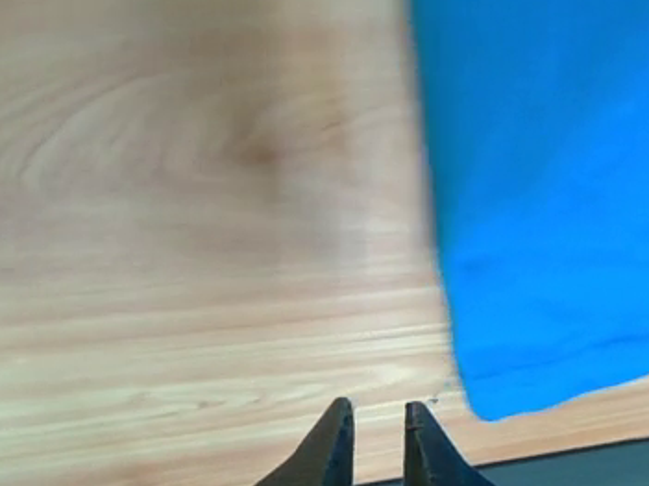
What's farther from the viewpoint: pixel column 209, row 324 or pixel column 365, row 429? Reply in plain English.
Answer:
Out of pixel column 209, row 324 and pixel column 365, row 429, the one further from the camera is pixel column 365, row 429.
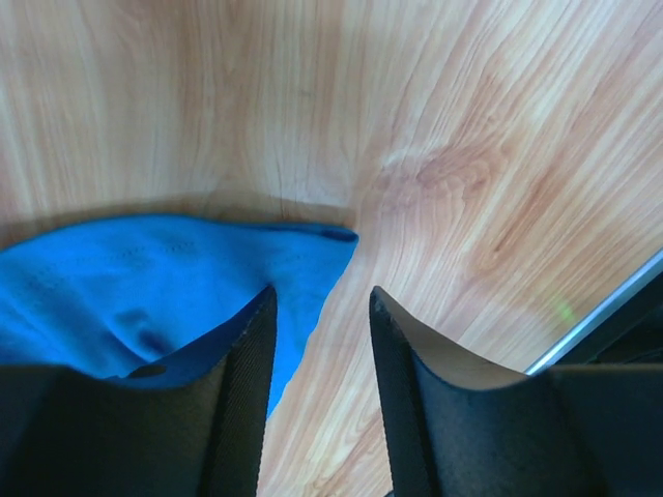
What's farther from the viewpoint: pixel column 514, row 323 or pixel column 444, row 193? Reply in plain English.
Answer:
Out of pixel column 514, row 323 and pixel column 444, row 193, the one further from the camera is pixel column 514, row 323.
